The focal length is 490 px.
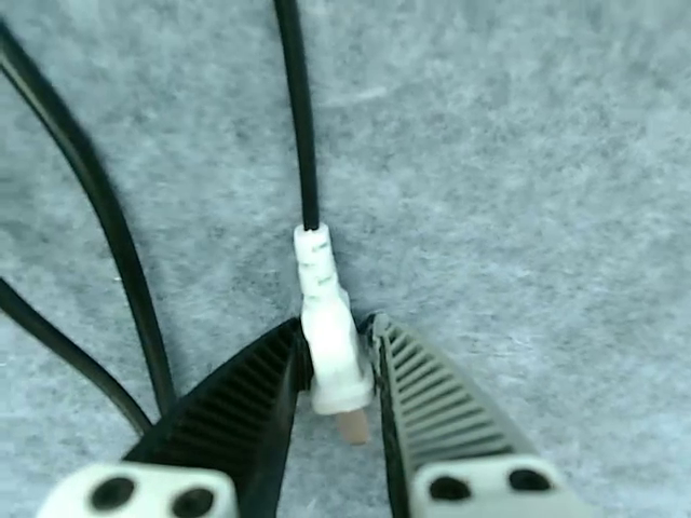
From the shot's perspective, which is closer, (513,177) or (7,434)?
(513,177)

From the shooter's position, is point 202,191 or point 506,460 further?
point 202,191

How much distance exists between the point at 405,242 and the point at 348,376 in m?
0.04

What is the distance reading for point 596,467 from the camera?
17.3 centimetres

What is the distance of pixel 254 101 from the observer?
10.7 cm

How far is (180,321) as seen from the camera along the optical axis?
0.14 meters

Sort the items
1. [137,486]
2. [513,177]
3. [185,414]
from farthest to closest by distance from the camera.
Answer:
[513,177] → [185,414] → [137,486]

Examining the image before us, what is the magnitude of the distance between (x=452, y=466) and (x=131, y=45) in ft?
0.34

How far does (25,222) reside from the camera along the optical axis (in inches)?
4.90

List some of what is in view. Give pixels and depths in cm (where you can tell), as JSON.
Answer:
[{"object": "small white plug", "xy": [329, 362], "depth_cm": 12.3}, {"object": "grey counter", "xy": [561, 162], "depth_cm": 11.4}, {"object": "black cord", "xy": [305, 141]}]

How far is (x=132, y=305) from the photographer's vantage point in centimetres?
13.0

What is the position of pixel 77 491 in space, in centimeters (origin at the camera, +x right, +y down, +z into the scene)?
(-3.9, 3.4, 7.1)

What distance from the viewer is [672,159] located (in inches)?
4.40

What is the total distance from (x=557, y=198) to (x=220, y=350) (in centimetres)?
10.2

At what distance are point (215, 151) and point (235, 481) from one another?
7.2 centimetres

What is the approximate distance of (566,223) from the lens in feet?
0.40

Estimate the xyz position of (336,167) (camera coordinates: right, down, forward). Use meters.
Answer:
(-0.002, -0.023, 0.119)

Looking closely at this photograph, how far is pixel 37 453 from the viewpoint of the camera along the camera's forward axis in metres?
0.17
